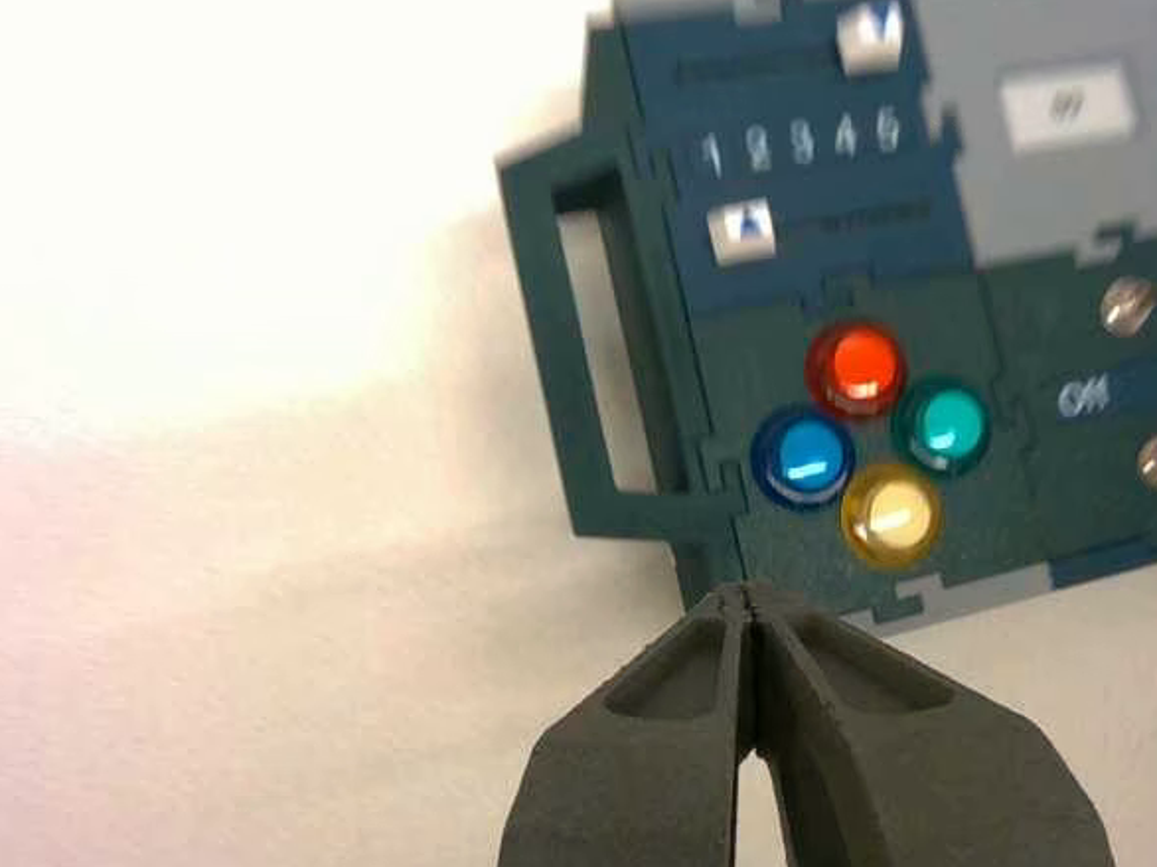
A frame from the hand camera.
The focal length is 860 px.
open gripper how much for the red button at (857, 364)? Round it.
approximately 3cm
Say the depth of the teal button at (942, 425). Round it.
approximately 27cm
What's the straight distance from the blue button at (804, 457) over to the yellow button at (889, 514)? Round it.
approximately 3cm
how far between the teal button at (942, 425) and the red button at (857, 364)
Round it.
approximately 3cm
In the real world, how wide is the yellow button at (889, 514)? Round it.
approximately 3cm
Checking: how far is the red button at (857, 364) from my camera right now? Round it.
approximately 27cm
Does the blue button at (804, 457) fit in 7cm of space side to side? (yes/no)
yes
